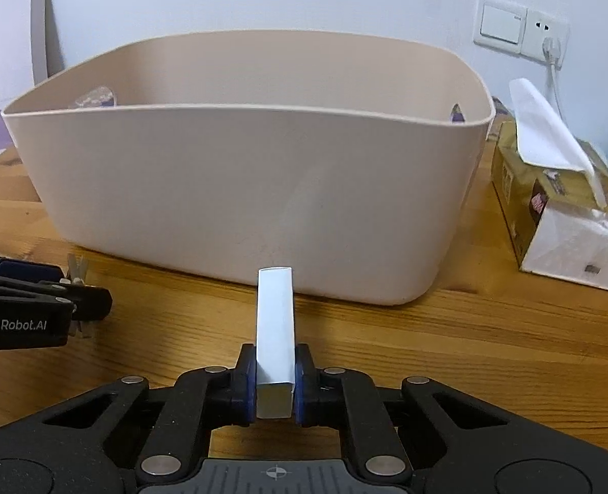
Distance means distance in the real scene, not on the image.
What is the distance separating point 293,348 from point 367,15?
0.574 m

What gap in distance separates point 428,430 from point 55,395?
190 millimetres

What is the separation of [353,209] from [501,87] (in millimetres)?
569

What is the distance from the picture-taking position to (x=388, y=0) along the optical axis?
0.497 metres

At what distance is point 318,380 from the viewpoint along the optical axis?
0.327 feet

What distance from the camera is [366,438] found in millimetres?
64

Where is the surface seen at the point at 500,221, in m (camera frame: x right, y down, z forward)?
(0.163, -0.022, 0.284)

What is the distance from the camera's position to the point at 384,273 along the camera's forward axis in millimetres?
187

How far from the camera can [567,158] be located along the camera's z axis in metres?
0.236

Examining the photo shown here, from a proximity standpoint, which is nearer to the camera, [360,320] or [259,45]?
[360,320]

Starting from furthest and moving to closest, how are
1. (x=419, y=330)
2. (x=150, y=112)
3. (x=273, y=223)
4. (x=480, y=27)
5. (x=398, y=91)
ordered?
(x=480, y=27) > (x=398, y=91) > (x=419, y=330) > (x=273, y=223) > (x=150, y=112)

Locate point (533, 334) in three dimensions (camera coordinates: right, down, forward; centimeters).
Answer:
(14.3, 5.2, 20.0)

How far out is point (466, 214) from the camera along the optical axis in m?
0.291

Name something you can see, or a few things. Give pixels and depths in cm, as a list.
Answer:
- white box (275, 331): 13.0 cm

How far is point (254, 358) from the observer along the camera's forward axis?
0.391 feet

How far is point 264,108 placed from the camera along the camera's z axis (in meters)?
0.133

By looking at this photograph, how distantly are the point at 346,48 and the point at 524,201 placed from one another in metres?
0.187
